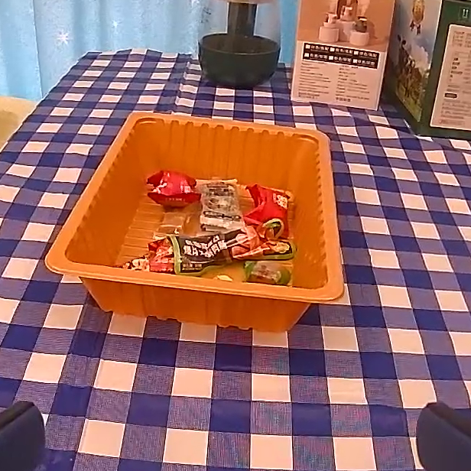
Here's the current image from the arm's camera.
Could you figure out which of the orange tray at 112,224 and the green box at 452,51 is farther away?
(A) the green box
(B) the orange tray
A
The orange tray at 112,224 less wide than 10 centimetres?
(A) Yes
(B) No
B
